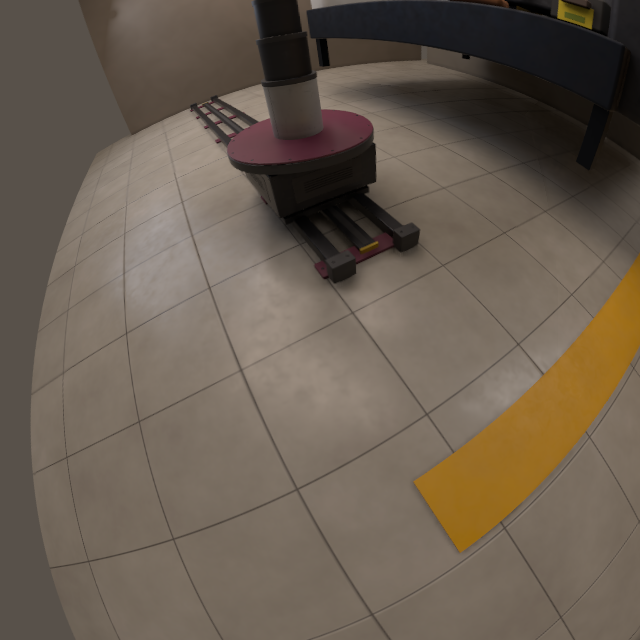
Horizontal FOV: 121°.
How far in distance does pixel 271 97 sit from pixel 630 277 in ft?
4.392

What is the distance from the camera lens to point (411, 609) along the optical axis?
0.357m

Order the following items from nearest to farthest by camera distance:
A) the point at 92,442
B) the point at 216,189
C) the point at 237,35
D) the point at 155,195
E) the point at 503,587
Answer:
the point at 503,587, the point at 92,442, the point at 216,189, the point at 155,195, the point at 237,35

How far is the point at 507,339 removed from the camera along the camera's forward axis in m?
0.639

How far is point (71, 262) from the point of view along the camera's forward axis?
1091 millimetres

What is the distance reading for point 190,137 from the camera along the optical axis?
172.0cm

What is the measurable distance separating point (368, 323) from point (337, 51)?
11.721ft

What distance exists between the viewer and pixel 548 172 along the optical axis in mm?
1056

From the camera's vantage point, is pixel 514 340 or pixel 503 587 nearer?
pixel 503 587

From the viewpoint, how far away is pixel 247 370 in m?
0.682

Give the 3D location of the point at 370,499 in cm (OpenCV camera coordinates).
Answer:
(9.5, 33.7, 49.7)

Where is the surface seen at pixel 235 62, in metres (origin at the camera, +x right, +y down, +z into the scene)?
(-0.856, -2.610, 2.211)

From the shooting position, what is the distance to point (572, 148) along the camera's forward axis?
4.061ft

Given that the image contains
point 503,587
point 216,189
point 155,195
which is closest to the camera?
point 503,587

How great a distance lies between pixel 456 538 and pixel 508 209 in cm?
103.7

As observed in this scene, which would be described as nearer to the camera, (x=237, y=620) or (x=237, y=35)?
(x=237, y=620)

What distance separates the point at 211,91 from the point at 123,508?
339.5 centimetres

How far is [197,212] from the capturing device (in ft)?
3.592

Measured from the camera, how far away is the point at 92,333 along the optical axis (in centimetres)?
81.6

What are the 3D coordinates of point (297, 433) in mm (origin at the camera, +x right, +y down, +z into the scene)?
(-46, 231, 588)

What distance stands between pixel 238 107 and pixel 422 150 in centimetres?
168.8

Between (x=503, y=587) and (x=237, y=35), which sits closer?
(x=503, y=587)

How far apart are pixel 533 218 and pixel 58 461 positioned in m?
1.739
